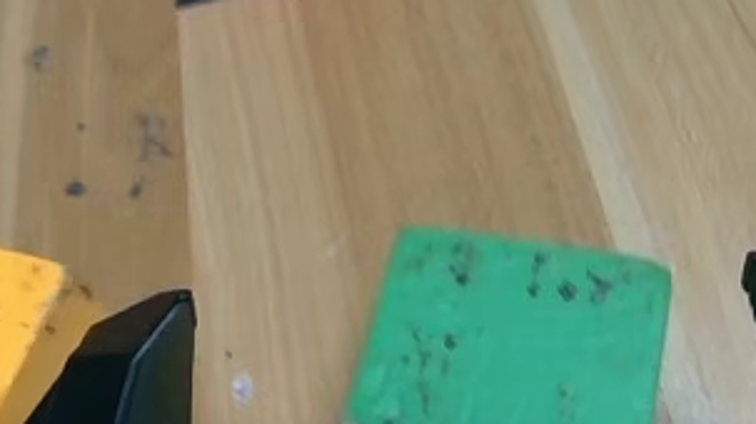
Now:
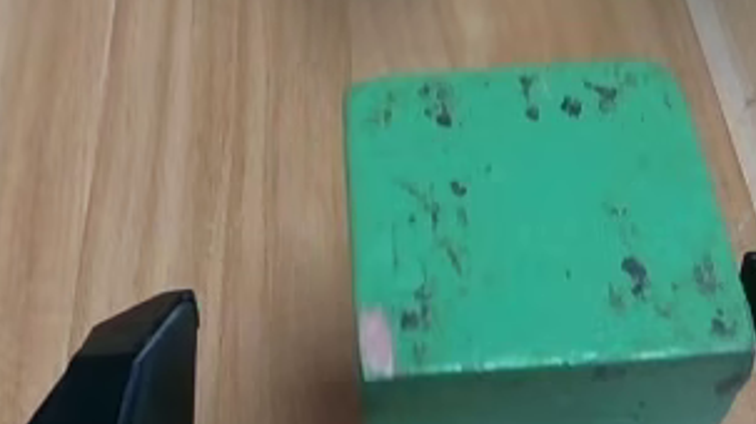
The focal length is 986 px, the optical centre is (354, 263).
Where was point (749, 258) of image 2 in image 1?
on the gripper
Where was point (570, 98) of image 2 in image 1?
moved
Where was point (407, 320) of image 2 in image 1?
moved
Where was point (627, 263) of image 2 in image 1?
moved
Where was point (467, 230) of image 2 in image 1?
moved
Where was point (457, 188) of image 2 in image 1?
moved
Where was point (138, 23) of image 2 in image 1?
out of view
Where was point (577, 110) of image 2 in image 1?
moved
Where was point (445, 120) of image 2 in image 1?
moved
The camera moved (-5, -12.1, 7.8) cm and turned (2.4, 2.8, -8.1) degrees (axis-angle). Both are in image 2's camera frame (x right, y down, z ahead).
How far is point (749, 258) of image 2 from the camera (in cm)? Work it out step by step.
Same point in image 1: it moves with the camera, so can't triangulate
Estimated depth ≈ 12.1 cm
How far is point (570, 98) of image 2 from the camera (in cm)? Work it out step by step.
Same point in image 1: it moved, so can't triangulate
Estimated depth ≈ 11.6 cm
